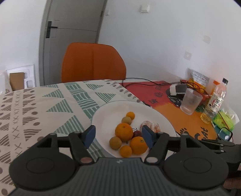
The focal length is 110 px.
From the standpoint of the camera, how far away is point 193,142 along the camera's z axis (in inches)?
2.93

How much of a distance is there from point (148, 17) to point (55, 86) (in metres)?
0.981

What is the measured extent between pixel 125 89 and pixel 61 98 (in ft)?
0.824

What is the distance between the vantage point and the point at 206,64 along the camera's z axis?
0.549 meters

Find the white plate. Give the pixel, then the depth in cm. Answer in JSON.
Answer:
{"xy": [105, 108], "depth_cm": 28.5}

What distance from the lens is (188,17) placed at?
20.93 inches

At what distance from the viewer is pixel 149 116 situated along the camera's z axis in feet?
1.035

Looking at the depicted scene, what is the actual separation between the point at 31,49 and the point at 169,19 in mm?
1589

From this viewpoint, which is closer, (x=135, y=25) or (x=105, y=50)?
(x=105, y=50)

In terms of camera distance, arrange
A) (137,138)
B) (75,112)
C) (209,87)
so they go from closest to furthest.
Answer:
(137,138) → (75,112) → (209,87)

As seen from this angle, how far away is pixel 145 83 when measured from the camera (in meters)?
0.642

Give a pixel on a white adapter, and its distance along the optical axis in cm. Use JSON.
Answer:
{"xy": [173, 90], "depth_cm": 56.4}

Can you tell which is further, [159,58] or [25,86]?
[25,86]

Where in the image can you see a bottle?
(217,96)

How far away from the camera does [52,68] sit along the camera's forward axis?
1320mm

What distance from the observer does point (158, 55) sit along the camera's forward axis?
840 mm

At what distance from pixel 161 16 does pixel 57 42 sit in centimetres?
128.5

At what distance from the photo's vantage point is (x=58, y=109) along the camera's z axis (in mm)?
283

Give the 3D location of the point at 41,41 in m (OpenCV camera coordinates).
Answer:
(-1.009, -0.765, 1.033)

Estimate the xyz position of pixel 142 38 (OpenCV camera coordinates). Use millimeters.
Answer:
(217, -583, 921)
